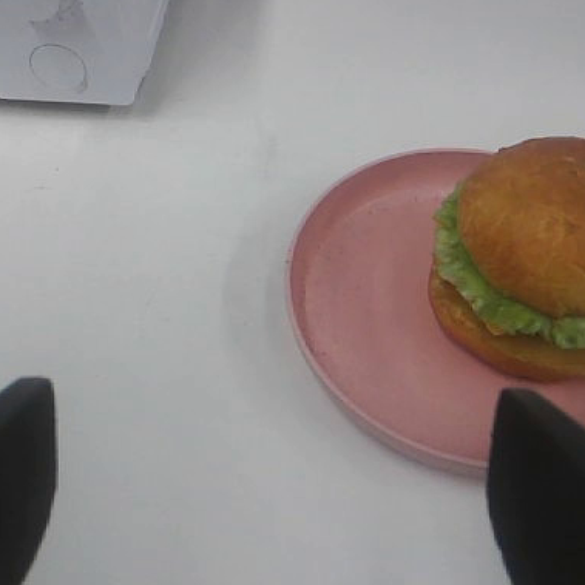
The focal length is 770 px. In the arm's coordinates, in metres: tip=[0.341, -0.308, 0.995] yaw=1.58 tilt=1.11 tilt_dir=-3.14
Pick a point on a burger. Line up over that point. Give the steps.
Burger: pixel (557, 250)
Spot straight below the gripper: below the picture
Error right in the picture ≈ 0.127 m
Error up in the picture ≈ 0.164 m
Picture right, in the arm's axes = (cos(yaw), sin(yaw)) = (cos(1.58), sin(1.58)) = (-0.009, 1.000)
Picture up, in the arm's axes = (-sin(yaw), cos(yaw)) = (-1.000, -0.009)
Move = error right × picture right + error up × picture up = 0.127 × (-0.009, 1.000) + 0.164 × (-1.000, -0.009) = (-0.165, 0.126) m
Target = tip + move = (0.341, -0.308) + (-0.165, 0.126) = (0.176, -0.182) m
Distance to move = √((-0.165)² + 0.126²) = 0.208 m
Lined up before the move (within 0.02 m)? 0.208 ≥ 0.02, so no
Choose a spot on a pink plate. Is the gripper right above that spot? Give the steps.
Pink plate: pixel (374, 312)
Spot straight below the gripper: below the picture
Error right in the picture ≈ 0.060 m
Error up in the picture ≈ 0.192 m
Picture right, in the arm's axes = (cos(yaw), sin(yaw)) = (cos(1.58), sin(1.58)) = (-0.009, 1.000)
Picture up, in the arm's axes = (-sin(yaw), cos(yaw)) = (-1.000, -0.009)
Move = error right × picture right + error up × picture up = 0.060 × (-0.009, 1.000) + 0.192 × (-1.000, -0.009) = (-0.193, 0.058) m
Target = tip + move = (0.341, -0.308) + (-0.193, 0.058) = (0.148, -0.250) m
Distance to move = √((-0.193)² + 0.058²) = 0.202 m
Lined up (within 0.02 m)? 0.202 ≥ 0.02, so no
